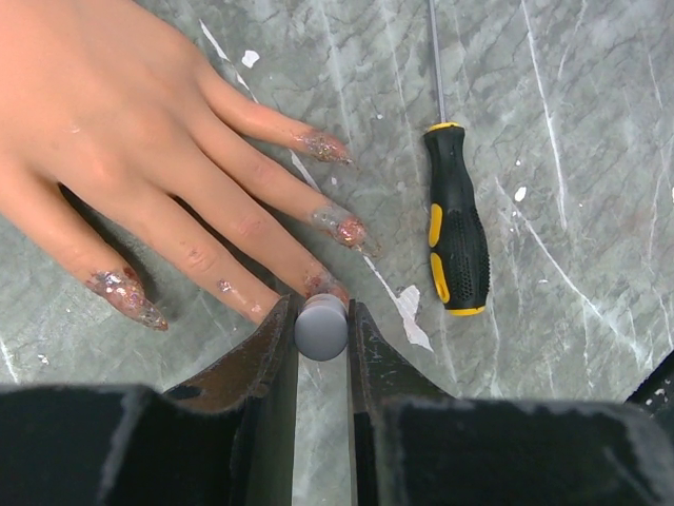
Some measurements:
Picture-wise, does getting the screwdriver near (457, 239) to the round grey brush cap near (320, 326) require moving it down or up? down
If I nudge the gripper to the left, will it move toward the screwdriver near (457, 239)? no
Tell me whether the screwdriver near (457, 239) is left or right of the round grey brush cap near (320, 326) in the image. right
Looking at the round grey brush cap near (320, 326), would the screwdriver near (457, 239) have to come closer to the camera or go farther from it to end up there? closer
